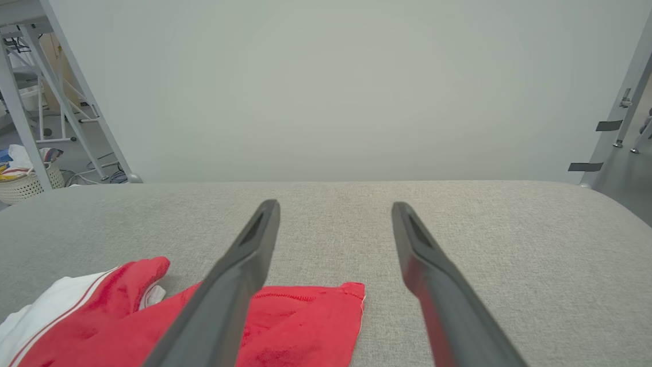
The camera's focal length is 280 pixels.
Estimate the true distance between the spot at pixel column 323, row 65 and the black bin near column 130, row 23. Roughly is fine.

not in this picture

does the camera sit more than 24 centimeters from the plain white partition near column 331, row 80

yes

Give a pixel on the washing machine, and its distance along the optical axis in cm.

not in frame

